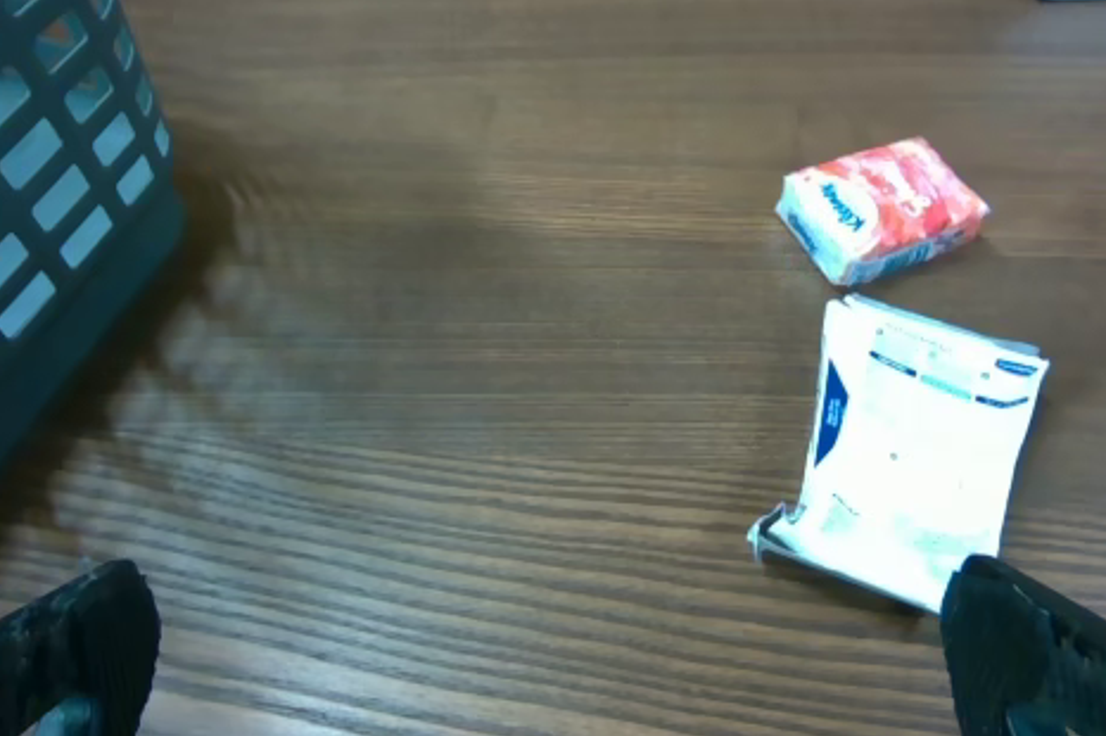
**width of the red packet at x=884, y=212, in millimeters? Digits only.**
72

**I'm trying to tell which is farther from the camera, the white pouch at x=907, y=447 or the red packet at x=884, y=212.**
red packet

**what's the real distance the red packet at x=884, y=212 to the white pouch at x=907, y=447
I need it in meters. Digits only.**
0.107

